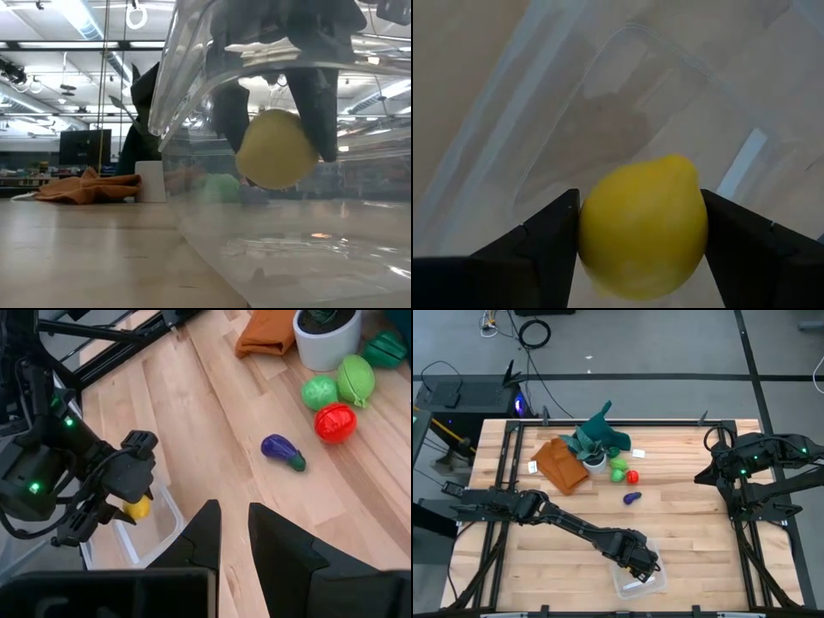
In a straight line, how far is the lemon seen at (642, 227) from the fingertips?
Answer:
~0.026 metres.
